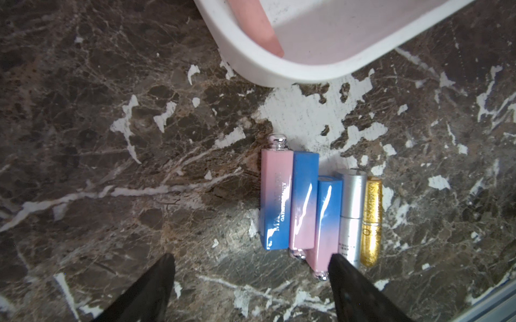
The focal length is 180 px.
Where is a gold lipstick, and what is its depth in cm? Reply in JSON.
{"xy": [371, 225], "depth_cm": 14.7}
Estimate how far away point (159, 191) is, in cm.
13.4
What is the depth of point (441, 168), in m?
0.173
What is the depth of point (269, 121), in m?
0.141
